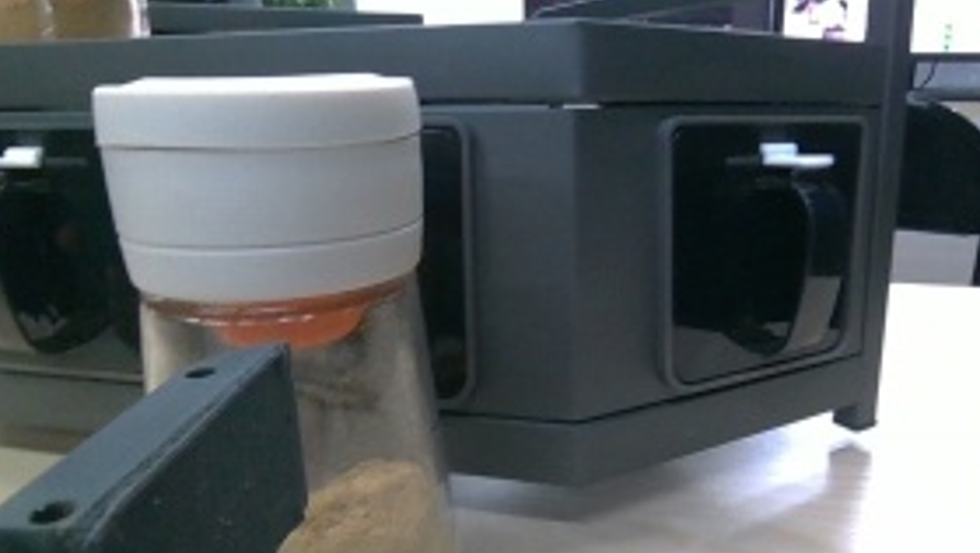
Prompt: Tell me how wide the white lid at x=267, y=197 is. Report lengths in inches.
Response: About 1.4in.

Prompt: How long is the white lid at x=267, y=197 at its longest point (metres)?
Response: About 0.054m.

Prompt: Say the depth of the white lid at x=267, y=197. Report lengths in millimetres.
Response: About 128mm.

